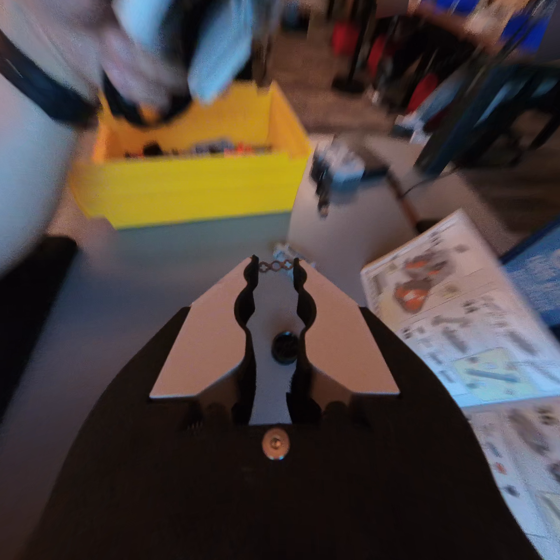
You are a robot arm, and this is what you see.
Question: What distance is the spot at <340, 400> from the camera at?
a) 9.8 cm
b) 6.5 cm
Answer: b

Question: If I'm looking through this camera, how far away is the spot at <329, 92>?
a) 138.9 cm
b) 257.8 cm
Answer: b

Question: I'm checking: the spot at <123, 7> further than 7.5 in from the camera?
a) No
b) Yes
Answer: a

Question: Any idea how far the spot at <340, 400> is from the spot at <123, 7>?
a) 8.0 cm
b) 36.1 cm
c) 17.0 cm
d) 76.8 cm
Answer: c

